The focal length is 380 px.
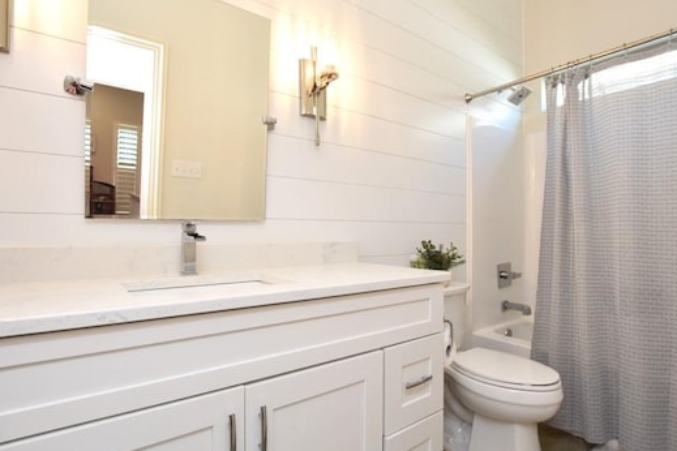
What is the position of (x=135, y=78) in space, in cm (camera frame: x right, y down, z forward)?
(-66, -48, 126)

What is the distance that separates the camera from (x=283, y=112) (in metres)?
1.57

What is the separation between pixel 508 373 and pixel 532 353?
1.85 ft

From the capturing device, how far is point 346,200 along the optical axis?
1764mm

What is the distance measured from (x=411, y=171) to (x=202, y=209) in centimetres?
112

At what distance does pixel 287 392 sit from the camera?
96 centimetres

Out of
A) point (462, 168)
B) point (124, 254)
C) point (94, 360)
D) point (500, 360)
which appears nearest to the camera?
point (94, 360)

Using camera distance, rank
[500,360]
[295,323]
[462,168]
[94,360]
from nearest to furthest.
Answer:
[94,360] → [295,323] → [500,360] → [462,168]

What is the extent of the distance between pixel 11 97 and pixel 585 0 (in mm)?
3007

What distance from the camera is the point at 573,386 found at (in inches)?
73.4

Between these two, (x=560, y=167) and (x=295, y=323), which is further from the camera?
(x=560, y=167)

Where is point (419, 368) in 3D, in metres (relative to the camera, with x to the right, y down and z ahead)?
(0.27, 0.48, 1.28)

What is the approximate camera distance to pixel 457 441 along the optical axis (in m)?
1.79

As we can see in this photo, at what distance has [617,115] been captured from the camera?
1.77 m

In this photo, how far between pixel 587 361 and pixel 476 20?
2067 millimetres

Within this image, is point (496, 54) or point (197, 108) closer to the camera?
point (197, 108)

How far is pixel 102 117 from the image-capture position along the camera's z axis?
1.20 meters

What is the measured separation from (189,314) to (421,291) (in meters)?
0.77

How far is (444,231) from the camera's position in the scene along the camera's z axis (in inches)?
86.4

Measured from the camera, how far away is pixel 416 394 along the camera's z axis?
4.18ft

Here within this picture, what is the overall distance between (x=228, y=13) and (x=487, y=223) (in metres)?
1.82

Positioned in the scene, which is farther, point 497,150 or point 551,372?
point 497,150

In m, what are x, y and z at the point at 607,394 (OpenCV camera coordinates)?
(1.27, 0.80, 1.78)
